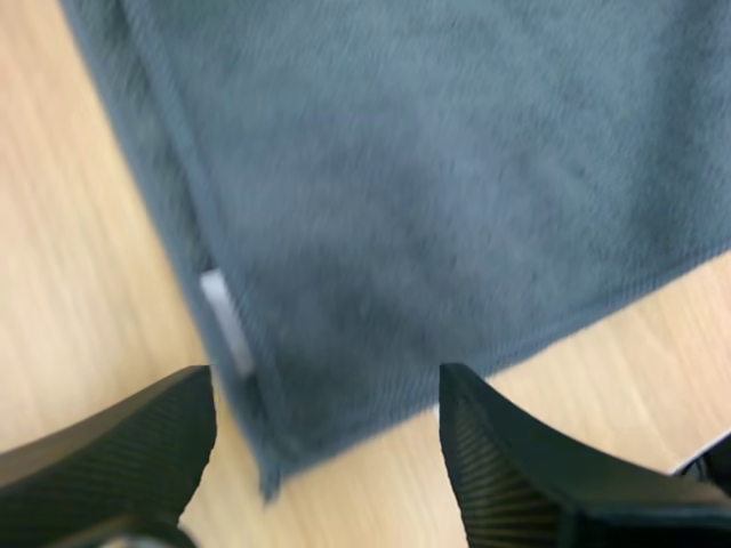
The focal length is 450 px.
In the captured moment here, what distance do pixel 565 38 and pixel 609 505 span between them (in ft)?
0.613

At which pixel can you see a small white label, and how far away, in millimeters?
(225, 322), 133 millimeters

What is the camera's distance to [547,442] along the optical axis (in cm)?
7.3

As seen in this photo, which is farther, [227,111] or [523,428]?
[227,111]

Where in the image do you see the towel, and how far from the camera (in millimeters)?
(434, 171), 158 millimeters

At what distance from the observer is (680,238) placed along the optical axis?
0.635 feet

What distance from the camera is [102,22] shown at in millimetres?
127

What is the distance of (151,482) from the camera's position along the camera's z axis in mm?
90

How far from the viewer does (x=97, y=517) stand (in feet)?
0.237

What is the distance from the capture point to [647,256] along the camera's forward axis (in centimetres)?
18.7

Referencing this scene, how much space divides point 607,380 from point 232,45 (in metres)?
0.184

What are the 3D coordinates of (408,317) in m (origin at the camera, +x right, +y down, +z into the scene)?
(0.012, 0.016, 0.150)

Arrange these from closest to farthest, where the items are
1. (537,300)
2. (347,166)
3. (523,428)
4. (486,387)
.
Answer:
1. (523,428)
2. (486,387)
3. (347,166)
4. (537,300)

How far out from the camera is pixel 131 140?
5.05 inches

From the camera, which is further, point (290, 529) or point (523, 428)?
point (290, 529)

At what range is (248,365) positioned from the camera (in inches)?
5.27

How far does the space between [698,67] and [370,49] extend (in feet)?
0.516

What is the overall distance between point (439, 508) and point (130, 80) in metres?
0.168

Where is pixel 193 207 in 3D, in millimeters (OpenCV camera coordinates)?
(-53, -19, 131)
